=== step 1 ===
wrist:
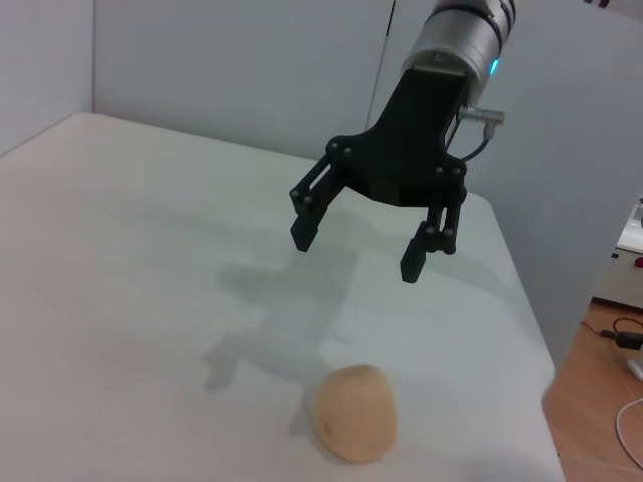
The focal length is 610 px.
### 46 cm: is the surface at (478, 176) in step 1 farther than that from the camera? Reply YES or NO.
YES

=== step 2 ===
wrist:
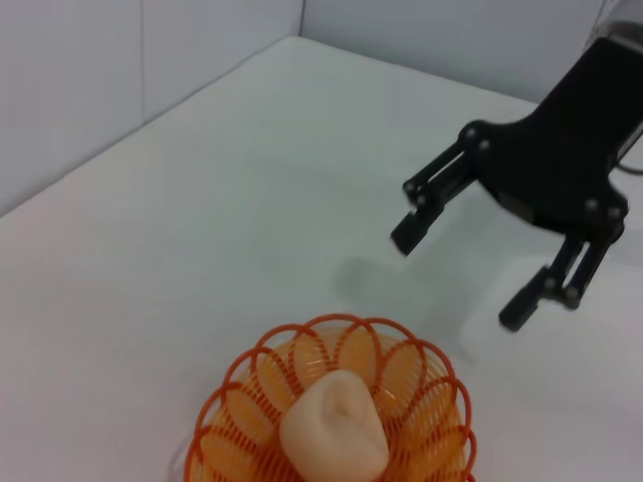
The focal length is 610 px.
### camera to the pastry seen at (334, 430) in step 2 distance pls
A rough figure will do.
Roughly 29 cm.

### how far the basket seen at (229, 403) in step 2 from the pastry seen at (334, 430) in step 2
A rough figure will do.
Roughly 6 cm in a straight line.

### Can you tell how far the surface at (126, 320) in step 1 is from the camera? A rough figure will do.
Estimated at 47 cm.

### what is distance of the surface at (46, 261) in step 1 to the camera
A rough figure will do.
The depth is 52 cm.

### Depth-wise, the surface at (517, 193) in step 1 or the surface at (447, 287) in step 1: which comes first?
Looks like the surface at (447, 287) in step 1.

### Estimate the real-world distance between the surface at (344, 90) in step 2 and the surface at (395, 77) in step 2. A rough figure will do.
It's about 10 cm.

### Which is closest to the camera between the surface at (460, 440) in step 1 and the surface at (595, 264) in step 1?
The surface at (460, 440) in step 1 is the nearer one.

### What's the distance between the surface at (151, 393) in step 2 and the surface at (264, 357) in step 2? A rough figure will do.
About 8 cm apart.

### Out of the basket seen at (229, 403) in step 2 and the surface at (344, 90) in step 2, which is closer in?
Looks like the basket seen at (229, 403) in step 2.

